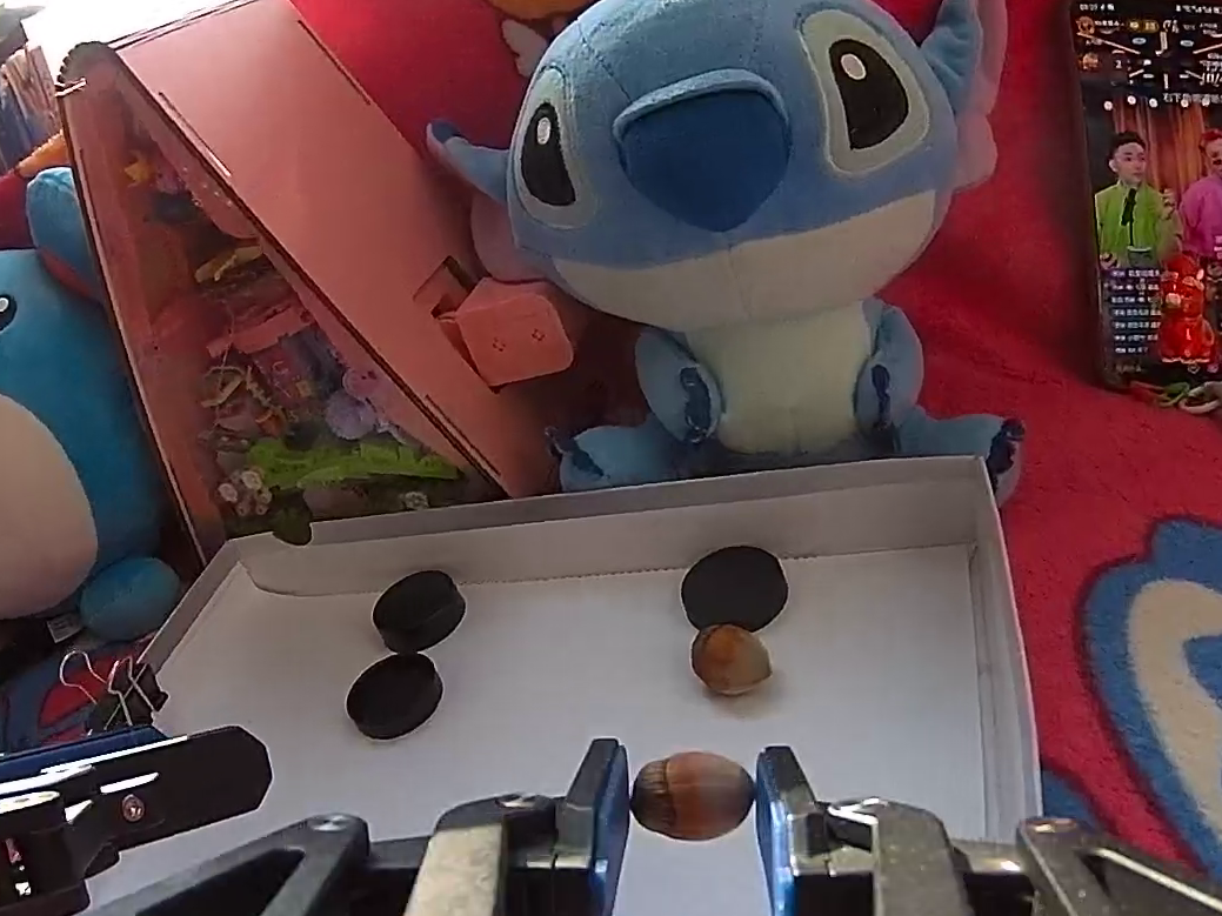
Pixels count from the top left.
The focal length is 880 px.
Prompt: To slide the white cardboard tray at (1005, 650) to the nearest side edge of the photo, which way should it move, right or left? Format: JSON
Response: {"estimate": "right"}

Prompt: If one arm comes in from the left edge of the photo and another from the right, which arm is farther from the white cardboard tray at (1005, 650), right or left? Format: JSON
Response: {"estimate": "left"}

